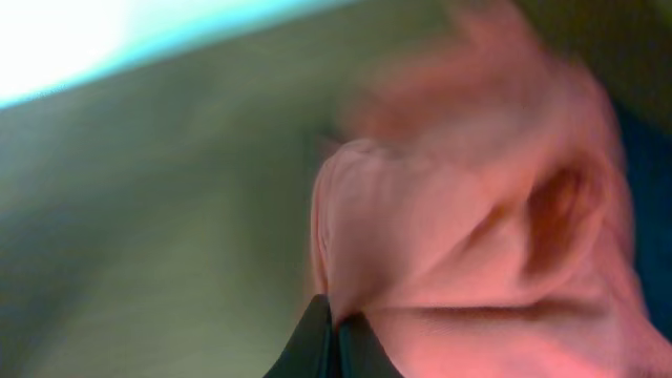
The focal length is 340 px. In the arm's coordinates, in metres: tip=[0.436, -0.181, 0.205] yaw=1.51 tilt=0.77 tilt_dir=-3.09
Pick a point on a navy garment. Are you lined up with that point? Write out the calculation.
Navy garment: at (647, 143)
Where the gripper would land if it went straight down: (358, 310)
Offset right in the image ≈ 0.256 m
Offset up in the image ≈ 0.141 m
Image right, in the arm's axes = (cos(yaw), sin(yaw)) = (cos(1.51), sin(1.51)) = (0.061, 0.998)
Image up, in the arm's axes = (-sin(yaw), cos(yaw)) = (-0.998, 0.061)
Move = offset right × image right + offset up × image up = 0.256 × (0.061, 0.998) + 0.141 × (-0.998, 0.061) = (-0.125, 0.264) m
Target = tip + move = (0.436, -0.181) + (-0.125, 0.264) = (0.311, 0.083) m
Length of the move = √((-0.125)² + 0.264²) = 0.292 m
Lined up (within 0.02 m)? 0.292 ≥ 0.02, so no
